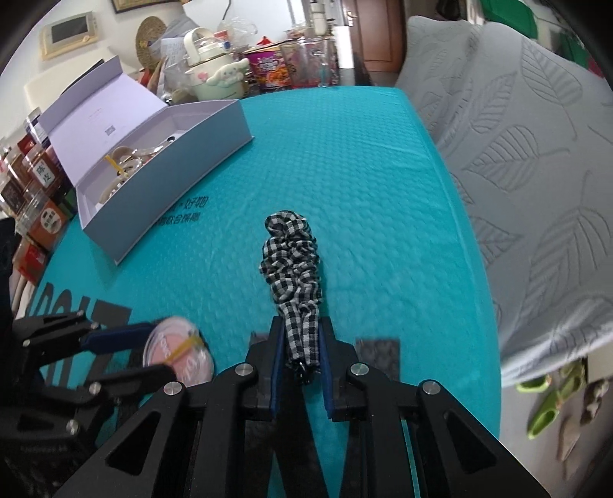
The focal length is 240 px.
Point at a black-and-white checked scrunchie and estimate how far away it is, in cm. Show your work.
Location: (288, 267)
Edge pixels: (271, 290), (320, 287)
Size in pixels = sqrt((320 - 271)^2 + (290 - 287)^2) = 49 px
Real size: about 2.5 cm
Depth = focal length * real size / size in pixels = 240 * 2.5 / 49 = 12.2 cm
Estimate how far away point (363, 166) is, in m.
0.19
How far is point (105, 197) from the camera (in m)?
0.23
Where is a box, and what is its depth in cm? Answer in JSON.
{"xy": [203, 133], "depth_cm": 20.9}
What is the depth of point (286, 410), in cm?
10.5
